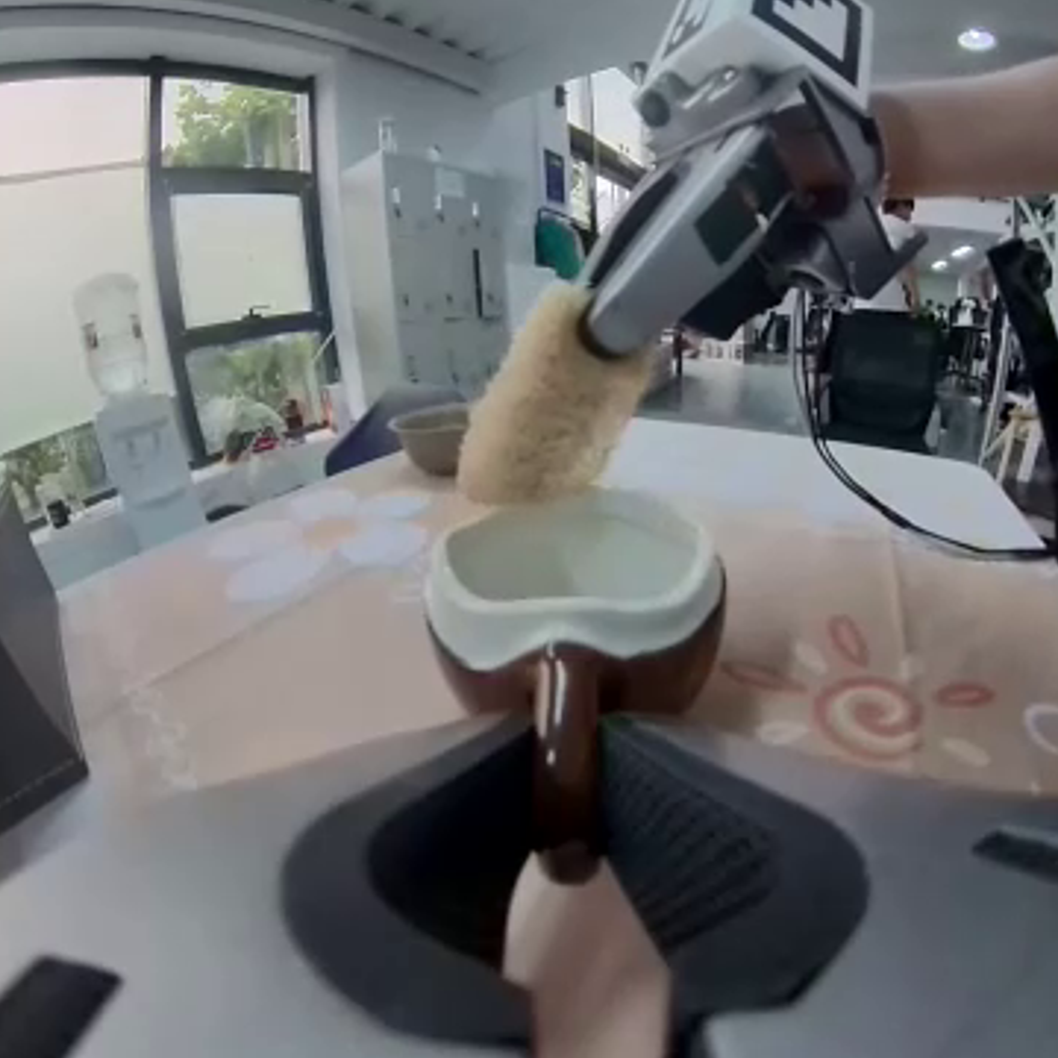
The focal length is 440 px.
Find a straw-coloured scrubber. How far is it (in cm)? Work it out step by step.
Position in the image: (548, 407)
Opposite edges: (494, 374), (615, 446)
Size in the image = sqrt((615 - 494)^2 + (446 - 374)^2) = 141 px
Actual size: about 5.5 cm
Depth = focal length * actual size / size in the image = 440 * 5.5 / 141 = 17.2 cm
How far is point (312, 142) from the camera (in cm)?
198.5
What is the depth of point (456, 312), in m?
2.34
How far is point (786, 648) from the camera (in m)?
0.18
